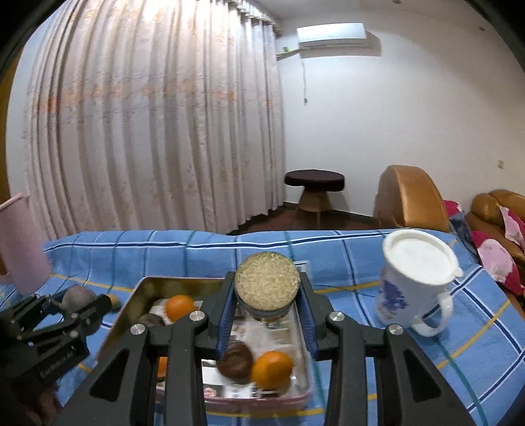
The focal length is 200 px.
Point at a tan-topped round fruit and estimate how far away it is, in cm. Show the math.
Position in the image: (267, 281)
Edges: (235, 281), (299, 281)
Size in the image = 299 − 235 = 64 px
Real size ≈ 3.2 cm
Distance from the camera = focal length × real size ÷ size in the image = 200 × 3.2 ÷ 64 = 10.0 cm
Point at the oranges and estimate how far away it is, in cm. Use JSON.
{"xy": [272, 368], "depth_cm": 14.0}
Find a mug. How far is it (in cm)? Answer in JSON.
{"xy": [415, 281], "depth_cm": 14.4}
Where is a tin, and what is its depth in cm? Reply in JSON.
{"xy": [131, 311], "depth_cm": 19.1}
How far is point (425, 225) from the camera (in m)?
0.742
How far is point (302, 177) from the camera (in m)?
1.847
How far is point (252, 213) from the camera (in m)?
2.134
